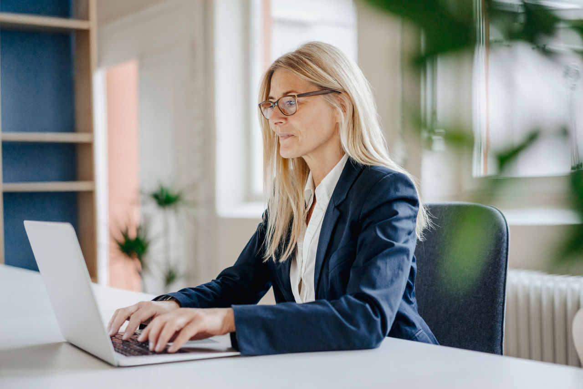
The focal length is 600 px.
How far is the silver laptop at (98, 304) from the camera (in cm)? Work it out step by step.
Edges: (24, 221), (215, 358)
Real size ≈ 35.4 cm
Size in the image = √((215 - 24)² + (358 - 221)²) = 235 px
Depth = focal length · real size / size in the image = 600 · 35.4 / 235 = 90.4 cm
